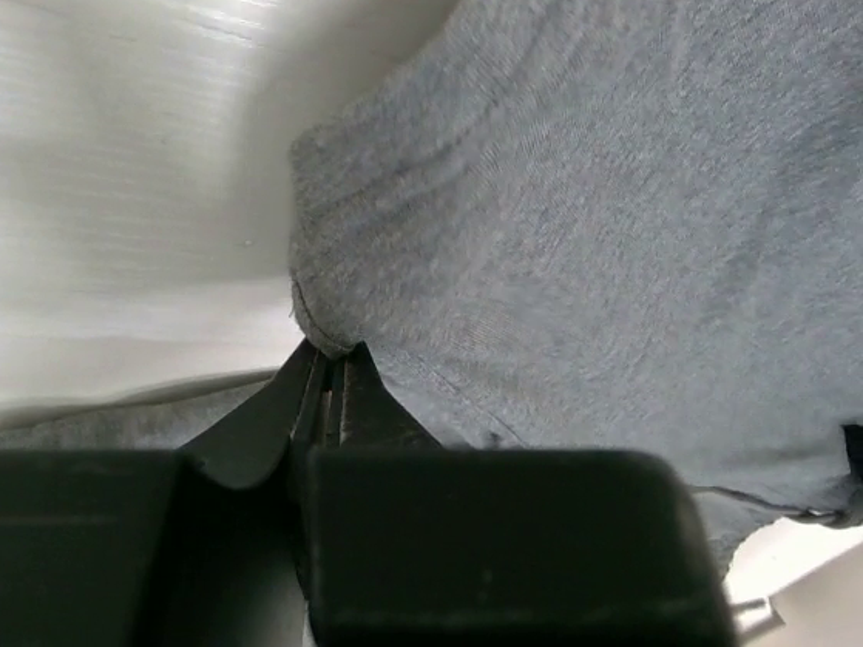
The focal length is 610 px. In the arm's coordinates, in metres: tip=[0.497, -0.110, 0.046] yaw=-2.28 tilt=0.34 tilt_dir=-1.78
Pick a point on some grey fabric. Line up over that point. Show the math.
Grey fabric: at (582, 226)
Where the gripper would land: (321, 312)
Offset right in the picture ≈ 0.080 m
Offset up in the picture ≈ 0.007 m
Picture right, in the arm's axes = (cos(yaw), sin(yaw)) = (cos(-2.28), sin(-2.28)) = (-0.651, -0.759)
Picture up, in the arm's axes = (-sin(yaw), cos(yaw)) = (0.759, -0.651)
Move = offset right · picture right + offset up · picture up = 0.080 · (-0.651, -0.759) + 0.007 · (0.759, -0.651) = (-0.047, -0.065) m
New position = tip + move = (0.497, -0.110) + (-0.047, -0.065) = (0.450, -0.175) m
Distance to move = √((-0.047)² + (-0.065)²) = 0.080 m
Lined up already (within 0.02 m)? 0.080 ≥ 0.02, so no
